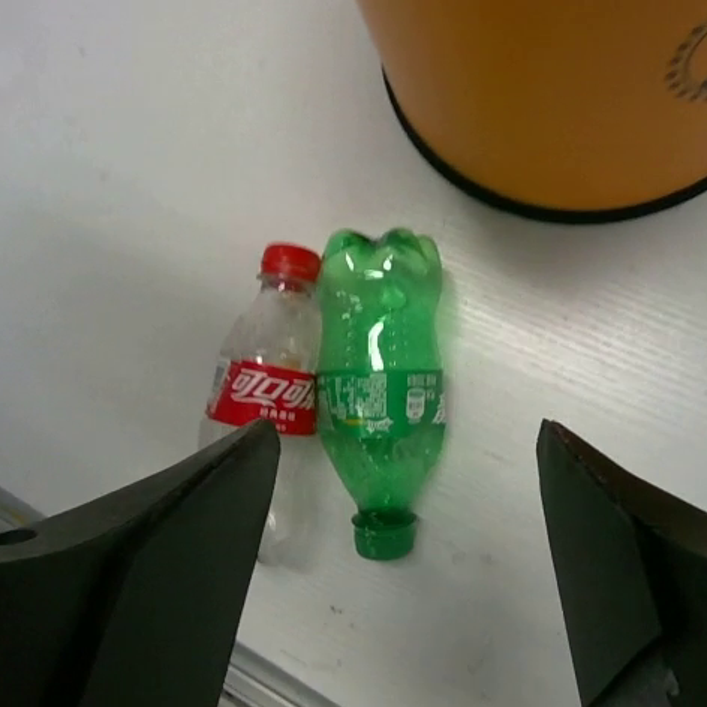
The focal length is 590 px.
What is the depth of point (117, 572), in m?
0.073
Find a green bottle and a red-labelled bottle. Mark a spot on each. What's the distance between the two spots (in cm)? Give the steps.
Green bottle: pixel (379, 375), depth ≈ 26.4 cm
Red-labelled bottle: pixel (264, 394), depth ≈ 27.2 cm
Offset across the image ≈ 5.5 cm
Depth offset = 27.2 − 26.4 = 0.8 cm
Distance = √(offset across the image² + depth offset²) = √(5.5² + 0.8²) = 5.6 cm
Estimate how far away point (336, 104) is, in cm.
34.5
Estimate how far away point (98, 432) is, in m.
0.353
